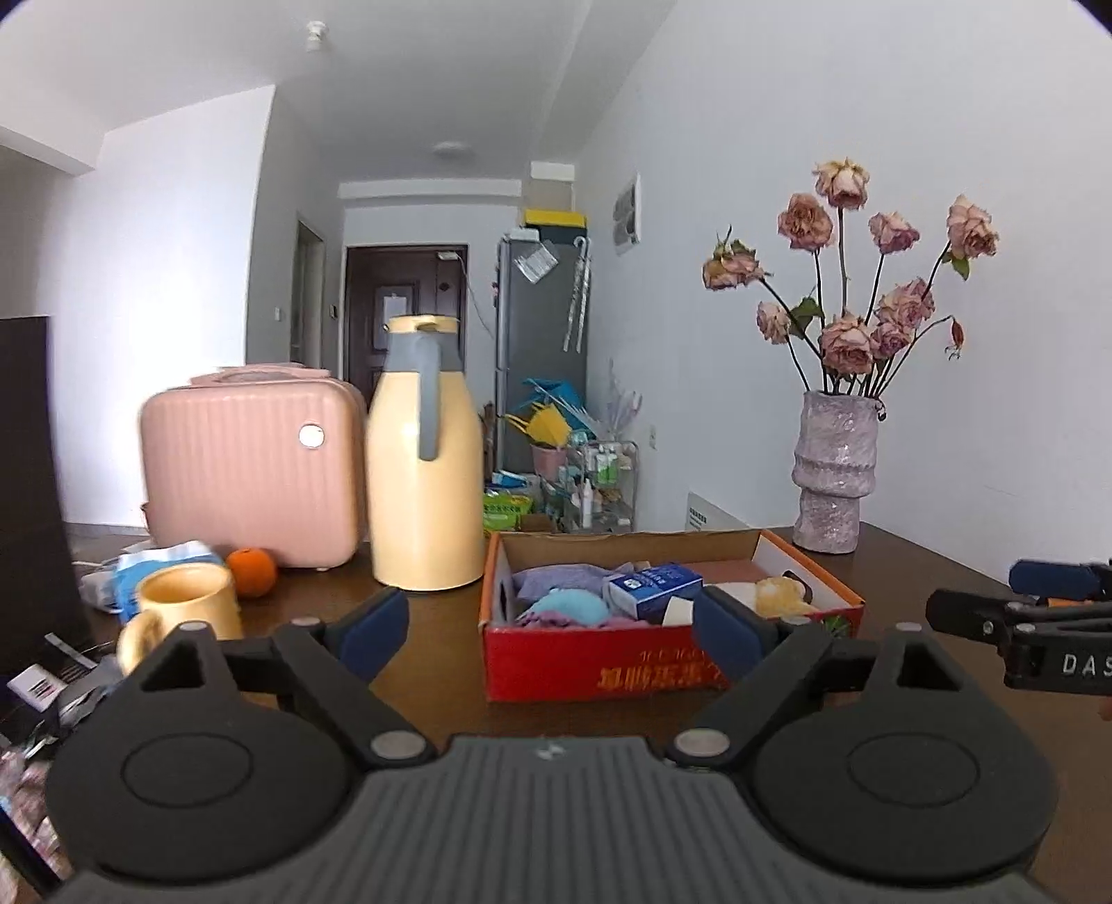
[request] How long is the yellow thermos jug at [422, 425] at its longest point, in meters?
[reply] 0.307 meters.
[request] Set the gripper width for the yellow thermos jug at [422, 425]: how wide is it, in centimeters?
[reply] 13.3 centimeters.
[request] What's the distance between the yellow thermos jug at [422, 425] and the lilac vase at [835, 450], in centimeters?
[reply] 56.7 centimeters.
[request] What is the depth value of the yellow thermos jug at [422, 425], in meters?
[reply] 0.513 meters.
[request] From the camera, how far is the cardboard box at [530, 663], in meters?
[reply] 0.373 meters.
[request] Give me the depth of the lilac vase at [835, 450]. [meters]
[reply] 0.677 meters.
